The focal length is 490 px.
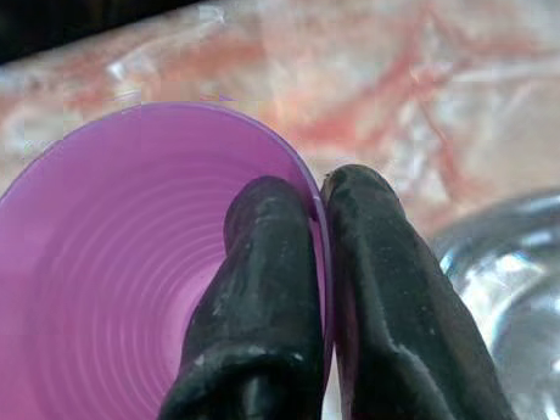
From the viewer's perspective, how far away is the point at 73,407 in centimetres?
11.1

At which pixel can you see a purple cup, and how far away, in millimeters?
(127, 300), 134 millimeters

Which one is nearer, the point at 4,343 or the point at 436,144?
the point at 4,343

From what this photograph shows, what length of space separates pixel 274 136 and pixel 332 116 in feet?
1.070

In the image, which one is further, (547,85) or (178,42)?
(178,42)

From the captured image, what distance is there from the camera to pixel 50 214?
0.124 m

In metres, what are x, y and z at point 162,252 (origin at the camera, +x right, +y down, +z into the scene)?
(-0.033, 0.012, 0.140)

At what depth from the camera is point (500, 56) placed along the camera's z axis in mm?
454

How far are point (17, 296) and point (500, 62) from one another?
441 millimetres

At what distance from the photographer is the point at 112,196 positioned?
0.418ft

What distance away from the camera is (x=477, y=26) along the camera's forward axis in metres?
0.523

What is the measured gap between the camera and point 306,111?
43.4 cm

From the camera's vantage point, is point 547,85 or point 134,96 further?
point 134,96

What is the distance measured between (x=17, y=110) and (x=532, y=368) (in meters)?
0.586

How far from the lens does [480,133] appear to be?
356 mm

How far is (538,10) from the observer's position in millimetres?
529

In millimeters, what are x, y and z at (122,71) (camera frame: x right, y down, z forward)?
(-194, -170, 627)

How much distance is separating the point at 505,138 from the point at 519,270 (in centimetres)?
16.4
